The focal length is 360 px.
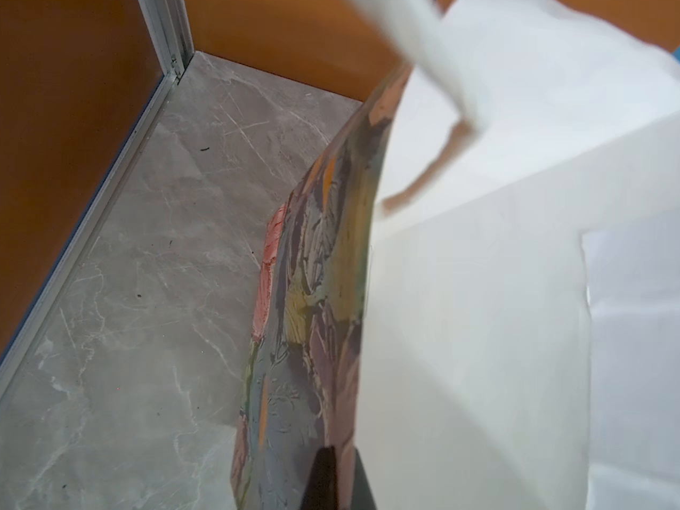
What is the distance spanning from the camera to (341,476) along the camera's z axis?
3.08 inches

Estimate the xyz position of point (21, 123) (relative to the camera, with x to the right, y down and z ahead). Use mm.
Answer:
(-294, -114, 334)

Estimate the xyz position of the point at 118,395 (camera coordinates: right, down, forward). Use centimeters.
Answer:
(-21.5, 12.7, 34.4)

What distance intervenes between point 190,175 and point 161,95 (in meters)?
0.136

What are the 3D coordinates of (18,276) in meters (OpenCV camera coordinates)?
(-0.327, 0.021, 0.364)

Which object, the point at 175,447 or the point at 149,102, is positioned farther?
the point at 149,102

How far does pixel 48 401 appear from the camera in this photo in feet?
1.097

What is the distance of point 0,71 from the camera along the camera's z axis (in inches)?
11.99

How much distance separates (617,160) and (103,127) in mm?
507

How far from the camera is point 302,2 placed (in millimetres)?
460

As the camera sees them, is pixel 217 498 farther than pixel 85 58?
No

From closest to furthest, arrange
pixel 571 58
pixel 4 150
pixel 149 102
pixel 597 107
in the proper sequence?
pixel 571 58
pixel 597 107
pixel 4 150
pixel 149 102

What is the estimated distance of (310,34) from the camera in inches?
19.46

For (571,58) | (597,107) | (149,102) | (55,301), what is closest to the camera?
(571,58)

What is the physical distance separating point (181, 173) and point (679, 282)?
0.463 metres

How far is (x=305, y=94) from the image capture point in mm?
530

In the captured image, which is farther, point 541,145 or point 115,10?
point 115,10

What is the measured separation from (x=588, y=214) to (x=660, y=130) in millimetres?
39

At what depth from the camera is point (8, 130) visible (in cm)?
32.2

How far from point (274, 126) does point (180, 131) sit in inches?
4.77

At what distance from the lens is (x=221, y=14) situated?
0.494 meters

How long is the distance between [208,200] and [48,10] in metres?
0.212

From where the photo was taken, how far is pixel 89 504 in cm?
30.8
